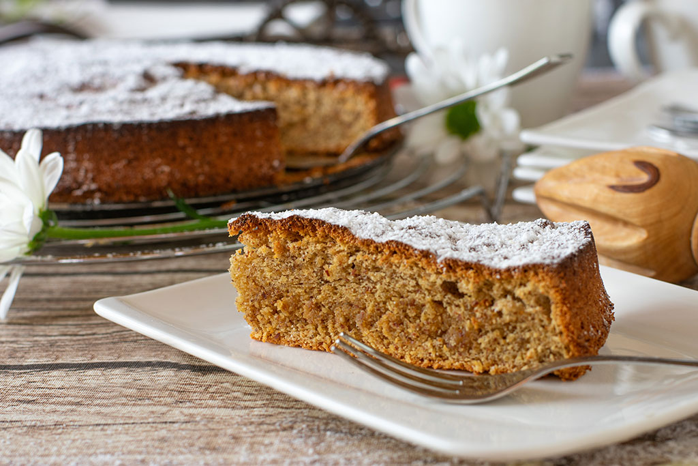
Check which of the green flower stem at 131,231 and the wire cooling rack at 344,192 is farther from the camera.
The wire cooling rack.
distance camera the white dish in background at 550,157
48.9cm.
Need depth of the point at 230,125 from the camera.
54.7cm.
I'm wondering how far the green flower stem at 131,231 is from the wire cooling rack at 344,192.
11.6cm.
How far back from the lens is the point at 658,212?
42.6cm.
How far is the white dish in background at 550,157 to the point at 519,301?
13.7cm.
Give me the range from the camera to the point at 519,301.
36.8cm.
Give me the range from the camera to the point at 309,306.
40.2cm.
